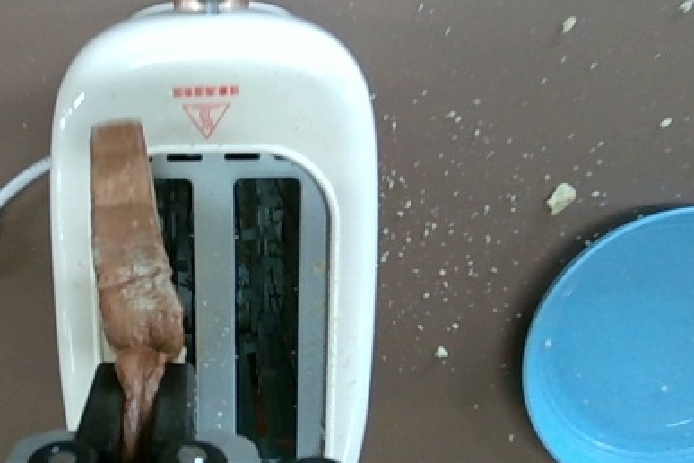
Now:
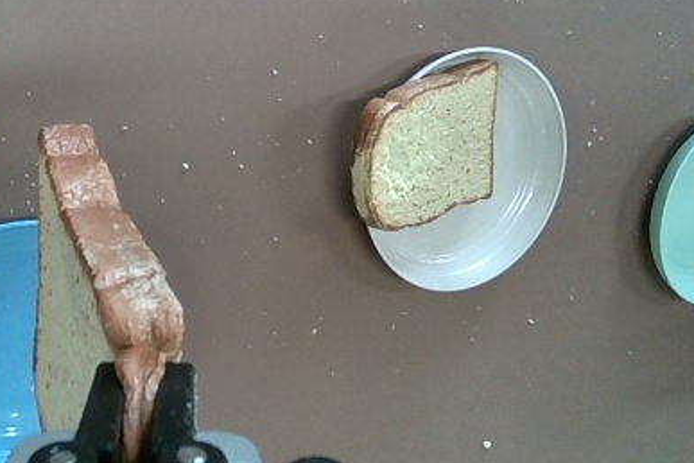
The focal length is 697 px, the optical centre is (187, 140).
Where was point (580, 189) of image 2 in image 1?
out of view
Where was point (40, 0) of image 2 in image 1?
out of view
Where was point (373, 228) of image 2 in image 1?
out of view
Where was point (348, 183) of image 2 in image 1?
out of view
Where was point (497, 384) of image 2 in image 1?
out of view
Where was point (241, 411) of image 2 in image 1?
out of view
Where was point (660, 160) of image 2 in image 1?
out of view
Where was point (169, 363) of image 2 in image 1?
on the gripper
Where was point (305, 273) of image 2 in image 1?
out of view
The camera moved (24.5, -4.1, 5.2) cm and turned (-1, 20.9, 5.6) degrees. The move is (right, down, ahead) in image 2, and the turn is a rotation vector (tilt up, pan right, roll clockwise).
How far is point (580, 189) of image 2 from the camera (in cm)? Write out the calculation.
In image 1: out of view, so can't triangulate
Depth by eye ≈ 62.2 cm
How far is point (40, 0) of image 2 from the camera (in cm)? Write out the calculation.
In image 1: out of view, so can't triangulate
Depth by eye ≈ 42.7 cm
